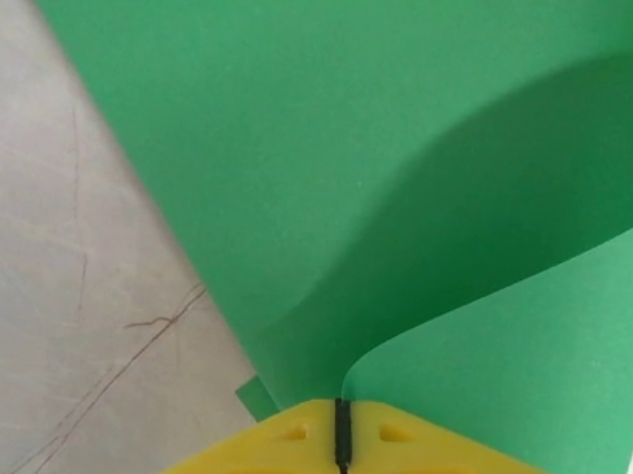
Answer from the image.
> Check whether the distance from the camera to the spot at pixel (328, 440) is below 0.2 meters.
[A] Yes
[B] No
A
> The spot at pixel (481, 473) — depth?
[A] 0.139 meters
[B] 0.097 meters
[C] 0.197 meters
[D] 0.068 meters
D
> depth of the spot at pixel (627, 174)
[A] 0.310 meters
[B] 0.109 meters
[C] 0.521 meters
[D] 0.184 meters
B
